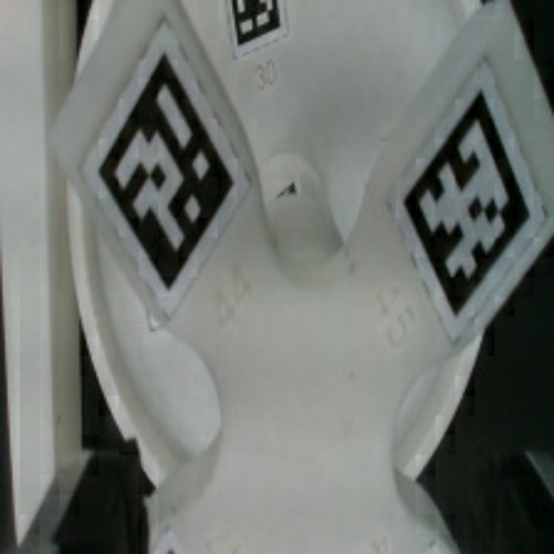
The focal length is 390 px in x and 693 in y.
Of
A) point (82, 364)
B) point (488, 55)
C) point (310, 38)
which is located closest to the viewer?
point (488, 55)

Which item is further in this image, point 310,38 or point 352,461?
point 310,38

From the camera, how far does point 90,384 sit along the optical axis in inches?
8.33

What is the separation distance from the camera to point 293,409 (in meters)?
0.09

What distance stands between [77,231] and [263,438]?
0.14 metres

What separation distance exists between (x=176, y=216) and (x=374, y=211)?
42 mm

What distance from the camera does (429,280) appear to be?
0.09m

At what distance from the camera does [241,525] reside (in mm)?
94

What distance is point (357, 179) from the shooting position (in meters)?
0.20

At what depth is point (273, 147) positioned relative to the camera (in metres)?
0.19

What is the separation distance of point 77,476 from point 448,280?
0.08 meters

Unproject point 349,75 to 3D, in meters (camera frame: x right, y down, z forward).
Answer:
(0.033, -0.053, 0.186)

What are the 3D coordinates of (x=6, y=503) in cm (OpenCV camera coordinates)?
(-15.4, 7.3, 21.9)

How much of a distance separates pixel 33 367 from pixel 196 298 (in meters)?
0.14

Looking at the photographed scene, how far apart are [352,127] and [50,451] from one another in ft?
0.56

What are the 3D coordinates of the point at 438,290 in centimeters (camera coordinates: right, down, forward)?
(3.4, 0.2, 8.5)

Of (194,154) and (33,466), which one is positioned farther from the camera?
(33,466)

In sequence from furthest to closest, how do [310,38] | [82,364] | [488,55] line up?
[82,364]
[310,38]
[488,55]

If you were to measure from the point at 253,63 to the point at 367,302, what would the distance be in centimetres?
11.9

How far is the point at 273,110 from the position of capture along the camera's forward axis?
0.617 feet

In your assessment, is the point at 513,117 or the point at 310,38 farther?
the point at 310,38

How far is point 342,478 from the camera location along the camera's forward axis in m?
0.09

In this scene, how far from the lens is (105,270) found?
7.81 inches
